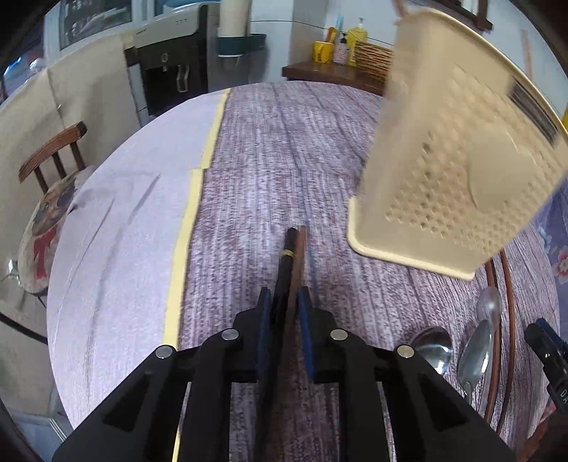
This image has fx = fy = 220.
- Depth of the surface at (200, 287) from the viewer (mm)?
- 128mm.
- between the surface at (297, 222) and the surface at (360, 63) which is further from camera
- The surface at (360, 63).
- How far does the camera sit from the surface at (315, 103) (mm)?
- 320mm.
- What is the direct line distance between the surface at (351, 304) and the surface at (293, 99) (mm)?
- 344mm.
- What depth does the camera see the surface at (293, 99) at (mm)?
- 322mm.
